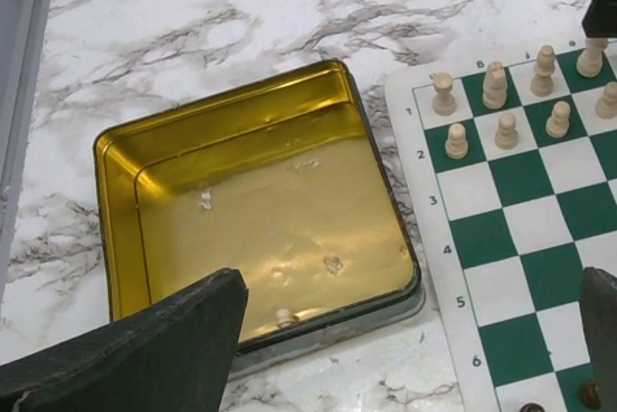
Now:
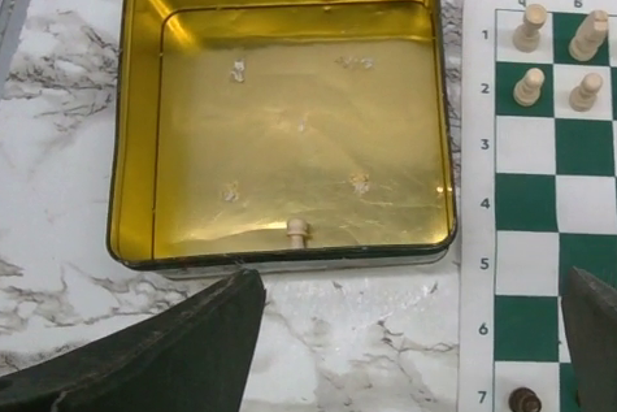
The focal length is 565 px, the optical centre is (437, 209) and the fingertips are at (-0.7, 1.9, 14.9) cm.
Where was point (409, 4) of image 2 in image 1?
[338, 106]
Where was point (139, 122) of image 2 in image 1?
[128, 265]
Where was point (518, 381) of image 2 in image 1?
[522, 399]
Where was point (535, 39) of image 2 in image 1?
[451, 102]
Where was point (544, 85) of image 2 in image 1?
[469, 135]
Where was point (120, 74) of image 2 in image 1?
[103, 228]
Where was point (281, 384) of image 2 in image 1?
out of view
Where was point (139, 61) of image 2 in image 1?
[119, 216]
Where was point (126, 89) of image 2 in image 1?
[110, 237]
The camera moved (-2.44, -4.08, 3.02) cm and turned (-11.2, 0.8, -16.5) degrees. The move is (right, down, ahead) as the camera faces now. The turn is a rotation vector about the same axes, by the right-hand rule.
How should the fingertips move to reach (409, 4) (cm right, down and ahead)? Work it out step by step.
In image 1: (338, 106)
Lens distortion: small
Corrected for the turn = (338, 106) rotated by (11.2, -0.8, 16.5) degrees = (376, -40)
Shift in y = -40 - 4 = -44 px
Pixels from centre = -40 - 209 = -249 px
Depth = (focal length * move down - pixels from centre * move ahead) / shift = (565 * (-4.08) - (-249) * 3.02) / (-44) = (-2305.2 - (-751.98)) / (-44) = -1553.22 / (-44) = 35.3 cm
Right of the camera = (x - centre x) * depth / focal length = (409 - 437) * 35.3 / 565 = -1.7 cm
Down from the camera = (y - centre y) * depth / focal length = (4 - 209) * 35.3 / 565 = -12.8 cm
Offset = (right, down, depth) - fingertips = (-1.7, -12.8, 35.3) - (-0.7, 1.9, 14.9) = (-1.0, -14.7, 20.4) cm
If I closed now, would that point be between the fingertips? no
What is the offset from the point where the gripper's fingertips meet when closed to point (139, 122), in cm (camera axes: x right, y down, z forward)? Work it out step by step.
In image 1: (128, 265)
Lens distortion: small
Corrected for the turn = (128, 265) rotated by (11.2, -0.8, 16.5) degrees = (126, 62)
Shift in y = 62 - 122 = -60 px
Pixels from centre = 62 - 209 = -147 px
Depth = (focal length * move down - pixels from centre * move ahead) / shift = (565 * (-4.08) - (-147) * 3.02) / (-60) = (-2305.2 - (-443.94)) / (-60) = -1861.26 / (-60) = 31.0 cm
Right of the camera = (x - centre x) * depth / focal length = (139 - 437) * 31.0 / 565 = -16.4 cm
Down from the camera = (y - centre y) * depth / focal length = (122 - 209) * 31.0 / 565 = -4.8 cm
Offset = (right, down, depth) - fingertips = (-16.4, -4.8, 31.0) - (-0.7, 1.9, 14.9) = (-15.7, -6.7, 16.1) cm
If I closed now, would that point be between the fingertips? no
